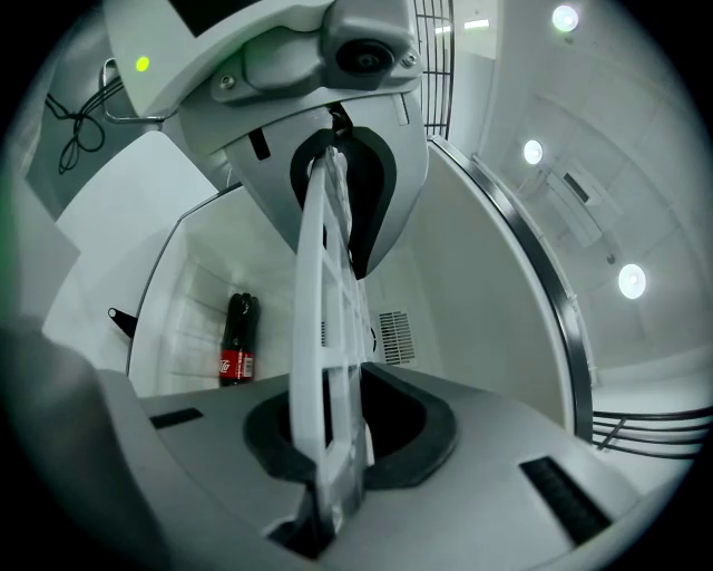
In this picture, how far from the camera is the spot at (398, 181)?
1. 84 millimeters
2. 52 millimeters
1.
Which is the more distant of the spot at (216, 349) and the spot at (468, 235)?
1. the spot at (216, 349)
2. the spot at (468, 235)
1.
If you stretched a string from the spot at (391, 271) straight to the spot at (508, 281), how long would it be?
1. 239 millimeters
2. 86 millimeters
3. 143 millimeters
1.
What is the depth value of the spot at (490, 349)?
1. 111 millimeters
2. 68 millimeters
1.
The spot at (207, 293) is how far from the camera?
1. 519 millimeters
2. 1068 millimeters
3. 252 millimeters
3.
